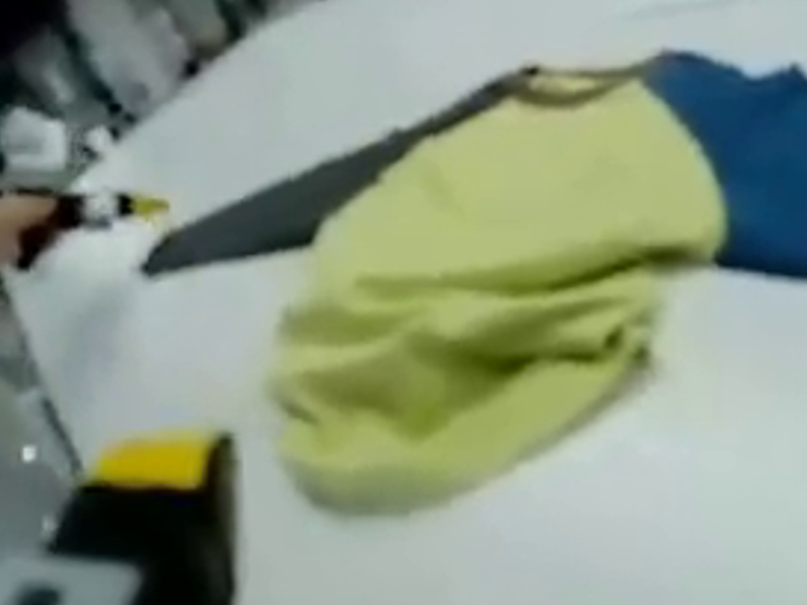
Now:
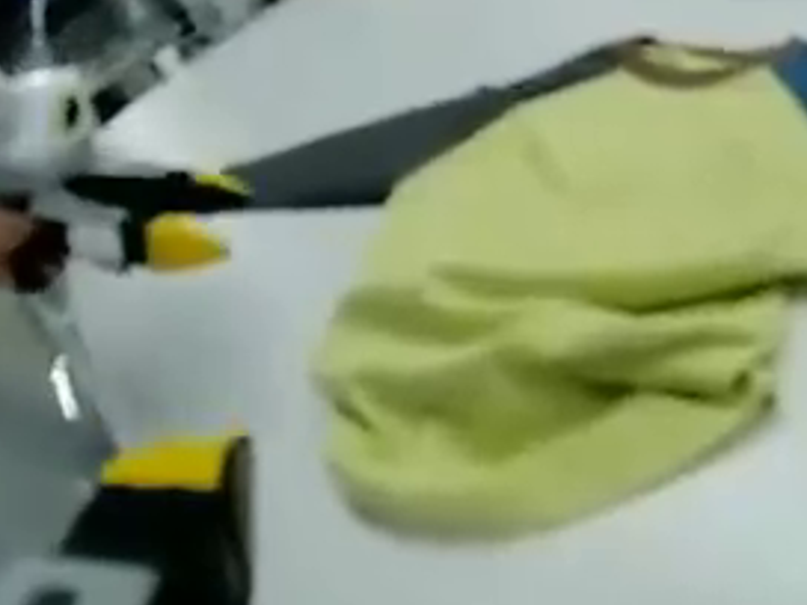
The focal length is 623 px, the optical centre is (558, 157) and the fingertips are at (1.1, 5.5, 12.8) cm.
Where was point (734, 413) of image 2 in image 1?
[612, 367]
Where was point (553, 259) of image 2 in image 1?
[454, 262]
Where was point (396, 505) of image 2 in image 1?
[340, 487]
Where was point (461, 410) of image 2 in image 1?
[388, 399]
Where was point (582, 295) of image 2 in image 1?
[479, 286]
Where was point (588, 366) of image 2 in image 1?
[489, 344]
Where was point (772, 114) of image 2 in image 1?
[641, 119]
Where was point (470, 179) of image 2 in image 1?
[382, 208]
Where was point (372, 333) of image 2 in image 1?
[309, 343]
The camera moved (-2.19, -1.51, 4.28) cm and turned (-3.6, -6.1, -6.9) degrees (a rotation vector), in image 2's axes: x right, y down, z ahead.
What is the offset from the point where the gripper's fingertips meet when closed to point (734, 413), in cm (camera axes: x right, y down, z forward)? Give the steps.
Same point in image 1: (612, 367)
Lens distortion: too large to triangulate
Depth ≈ 19.5 cm
Right of the camera ≈ 6.0 cm
Down from the camera ≈ 8.8 cm
From the fingertips = (right, down, depth) − fingertips = (6.0, 8.8, 19.5) − (1.1, 5.5, 12.8) = (4.9, 3.3, 6.7) cm
Between the fingers? no
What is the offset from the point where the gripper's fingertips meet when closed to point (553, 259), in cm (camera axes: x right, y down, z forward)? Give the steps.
Same point in image 1: (454, 262)
Lens distortion: small
With the camera's turn undone = (454, 262) rotated by (3.6, 6.1, 6.9) degrees = (512, 212)
Disparity in y = 212 − 259 = -47 px
Pixels from centre = 212 − 157 = 55 px
Depth = (focal length × move down − pixels from centre × move ahead) / disparity = (623 × (-1.51) − 55 × 4.28) / (-47) = (-940.73 − 235.4) / (-47) = -1176.13 / (-47) = 25.0 cm
Right of the camera = (x − centre x) × depth / focal length = (553 − 558) × 25.0 / 623 = -0.2 cm
Down from the camera = (y − centre y) × depth / focal length = (259 − 157) × 25.0 / 623 = 4.1 cm
From the fingertips = (right, down, depth) − fingertips = (-0.2, 4.1, 25.0) − (1.1, 5.5, 12.8) = (-1.3, -1.4, 12.2) cm
Between the fingers? no
